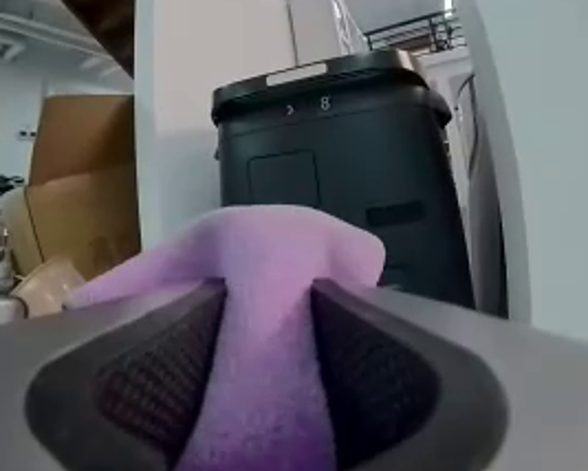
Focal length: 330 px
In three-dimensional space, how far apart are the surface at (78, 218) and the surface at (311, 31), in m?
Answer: 1.43 metres
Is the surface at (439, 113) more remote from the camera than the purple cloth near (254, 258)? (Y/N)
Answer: Y
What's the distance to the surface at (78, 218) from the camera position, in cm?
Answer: 83 centimetres
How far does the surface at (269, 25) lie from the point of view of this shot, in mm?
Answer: 1359 millimetres
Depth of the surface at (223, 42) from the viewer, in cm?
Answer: 103 centimetres
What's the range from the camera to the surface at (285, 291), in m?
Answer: 0.12 metres
